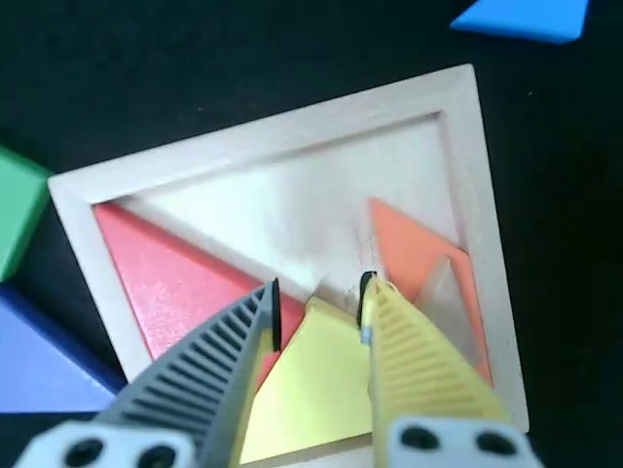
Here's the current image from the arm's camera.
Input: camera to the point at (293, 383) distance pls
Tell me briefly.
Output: The estimated depth of the point at (293, 383) from the camera is 142 mm.
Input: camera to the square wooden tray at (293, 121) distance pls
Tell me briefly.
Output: The estimated depth of the square wooden tray at (293, 121) from the camera is 122 mm.
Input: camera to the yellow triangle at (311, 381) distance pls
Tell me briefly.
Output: The estimated depth of the yellow triangle at (311, 381) from the camera is 143 mm.
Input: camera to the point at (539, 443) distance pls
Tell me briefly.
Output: The estimated depth of the point at (539, 443) from the camera is 157 mm.
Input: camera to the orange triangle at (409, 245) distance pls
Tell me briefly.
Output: The estimated depth of the orange triangle at (409, 245) from the camera is 137 mm.
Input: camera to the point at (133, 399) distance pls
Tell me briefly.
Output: The estimated depth of the point at (133, 399) from the camera is 84 mm.
